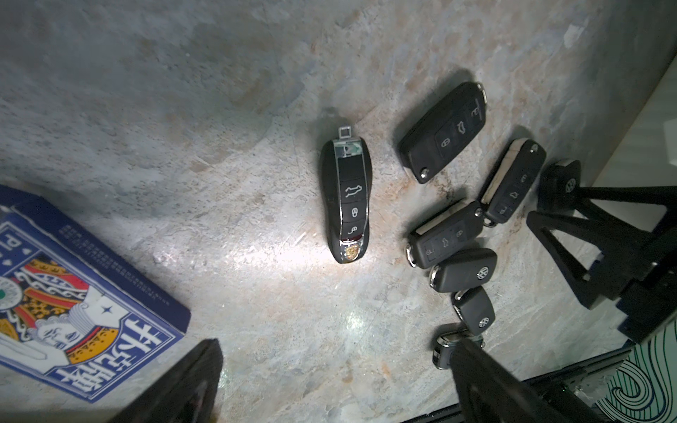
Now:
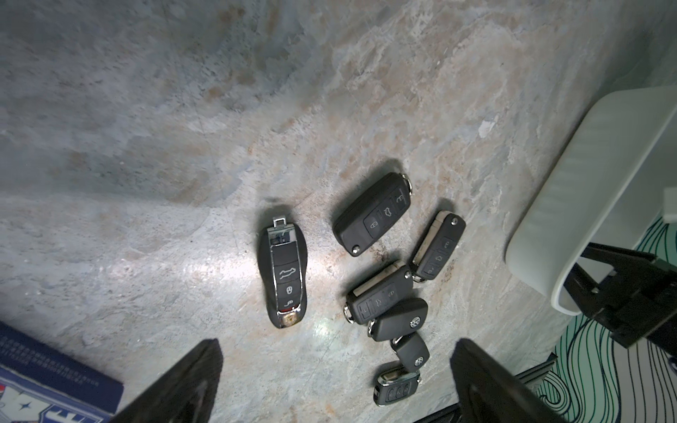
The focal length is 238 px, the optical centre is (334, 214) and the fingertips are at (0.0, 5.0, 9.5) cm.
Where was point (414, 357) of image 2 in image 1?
[479, 316]
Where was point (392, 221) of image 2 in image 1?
[465, 141]
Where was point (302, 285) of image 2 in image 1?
[366, 211]
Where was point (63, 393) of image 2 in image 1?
[140, 303]
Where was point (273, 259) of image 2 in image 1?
[339, 173]
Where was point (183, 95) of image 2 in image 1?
out of view
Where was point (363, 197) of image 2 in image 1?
[432, 111]
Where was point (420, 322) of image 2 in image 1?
[488, 273]
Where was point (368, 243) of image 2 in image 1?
[437, 167]
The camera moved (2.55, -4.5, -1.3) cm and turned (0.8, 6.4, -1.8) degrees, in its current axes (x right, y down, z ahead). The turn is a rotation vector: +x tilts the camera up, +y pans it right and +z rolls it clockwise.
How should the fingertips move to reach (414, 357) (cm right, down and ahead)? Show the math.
Same point in image 1: (479, 316)
Lens distortion: small, but non-square pixels can throw off triangulation
Estimated depth ≈ 26.2 cm
Right of the camera ≈ 8.8 cm
Down from the camera ≈ 14.8 cm
From the fingertips = (right, down, depth) - fingertips = (8.8, 14.8, 26.2) - (0.0, 5.0, 9.5) = (8.8, 9.8, 16.7) cm
Is that point where the fingertips would close? no
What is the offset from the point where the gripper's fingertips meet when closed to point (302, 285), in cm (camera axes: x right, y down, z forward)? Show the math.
Same point in image 1: (366, 211)
Lens distortion: small
With the camera's turn undone = (366, 211) rotated by (-0.8, -6.4, 1.8) degrees = (339, 215)
Disparity in y = 215 - 285 = -70 px
Pixels from centre = 215 - 214 = 1 px
Depth = (focal length × move down - pixels from centre × move ahead) / disparity = (238 × (-4.5) - 1 × (-1.3)) / (-70) = (-1071 - (-1.3)) / (-70) = -1069.7 / (-70) = 15.3 cm
Right of the camera ≈ -2.1 cm
Down from the camera ≈ 4.3 cm
From the fingertips = (right, down, depth) - fingertips = (-2.1, 4.3, 15.3) - (0.0, 5.0, 9.5) = (-2.1, -0.7, 5.8) cm
Is that point where the fingertips would close? no
